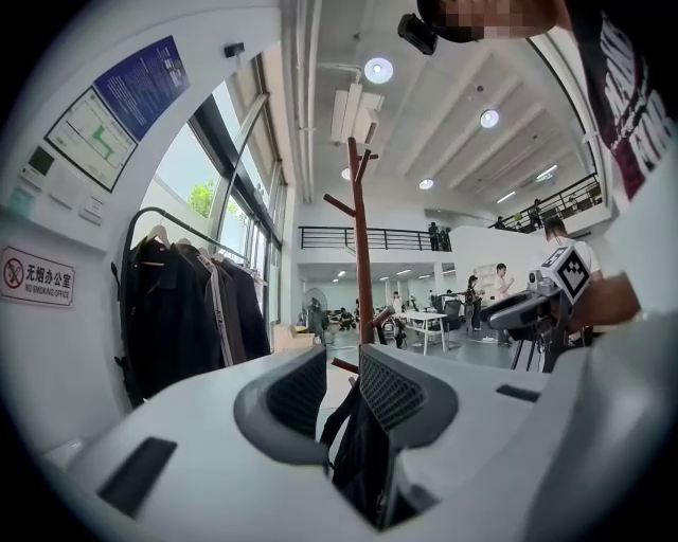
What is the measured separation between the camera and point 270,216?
296.7 cm

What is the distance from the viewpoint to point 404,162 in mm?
4902

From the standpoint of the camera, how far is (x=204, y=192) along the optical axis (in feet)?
3.542

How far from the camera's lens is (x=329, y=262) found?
5052 mm

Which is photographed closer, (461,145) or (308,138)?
(308,138)

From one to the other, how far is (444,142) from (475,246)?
3634 millimetres

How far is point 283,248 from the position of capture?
149.98 inches

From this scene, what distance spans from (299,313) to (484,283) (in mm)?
5855

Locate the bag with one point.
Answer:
(358,450)

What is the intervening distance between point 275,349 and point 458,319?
11.414ft

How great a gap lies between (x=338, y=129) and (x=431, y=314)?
461.0 cm

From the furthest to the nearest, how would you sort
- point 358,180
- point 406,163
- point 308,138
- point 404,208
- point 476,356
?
point 404,208, point 406,163, point 308,138, point 476,356, point 358,180

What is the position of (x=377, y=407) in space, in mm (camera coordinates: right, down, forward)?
(20, 74, 69)

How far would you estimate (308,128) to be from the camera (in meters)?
2.646

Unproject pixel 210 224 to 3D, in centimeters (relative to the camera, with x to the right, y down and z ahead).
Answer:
(-118.0, -40.0, 118.6)

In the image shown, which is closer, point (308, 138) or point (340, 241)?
point (308, 138)

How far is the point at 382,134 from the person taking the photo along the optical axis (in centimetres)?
376.6

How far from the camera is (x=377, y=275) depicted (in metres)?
5.848
